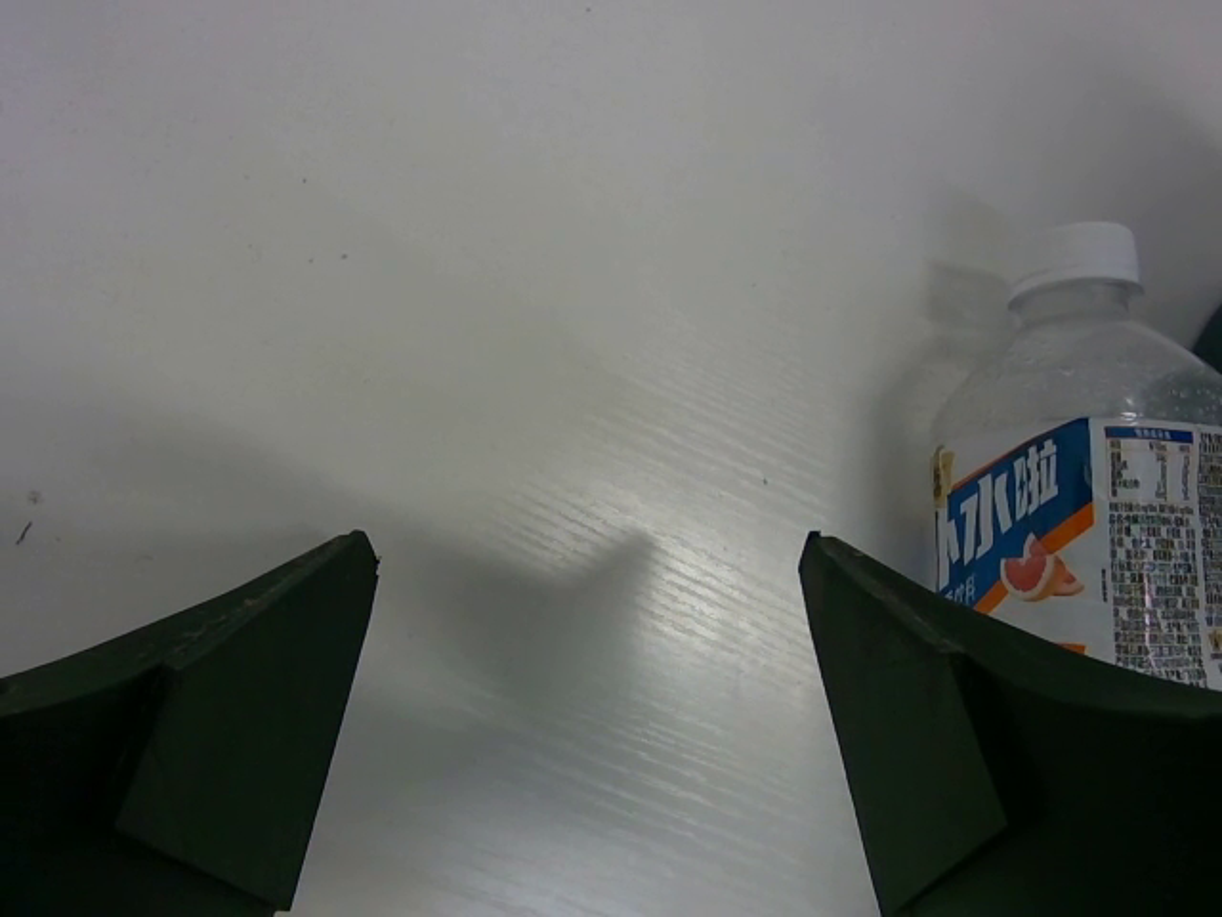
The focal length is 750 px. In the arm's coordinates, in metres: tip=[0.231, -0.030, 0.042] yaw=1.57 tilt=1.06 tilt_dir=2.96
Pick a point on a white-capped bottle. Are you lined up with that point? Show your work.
White-capped bottle: pixel (1079, 444)
Where the gripper would land if lowered vertically: (541, 558)
Error right in the picture ≈ 0.111 m
Error up in the picture ≈ 0.024 m
Picture right, in the arm's axes = (cos(yaw), sin(yaw)) = (cos(1.57), sin(1.57)) = (0.001, 1.000)
Picture up, in the arm's axes = (-sin(yaw), cos(yaw)) = (-1.000, 0.001)
Move = error right × picture right + error up × picture up = 0.111 × (0.001, 1.000) + 0.024 × (-1.000, 0.001) = (-0.024, 0.111) m
New position = tip + move = (0.231, -0.030) + (-0.024, 0.111) = (0.207, 0.081) m
Distance to move = √((-0.024)² + 0.111²) = 0.114 m
Lined up (within 0.02 m)? 0.114 ≥ 0.02, so no
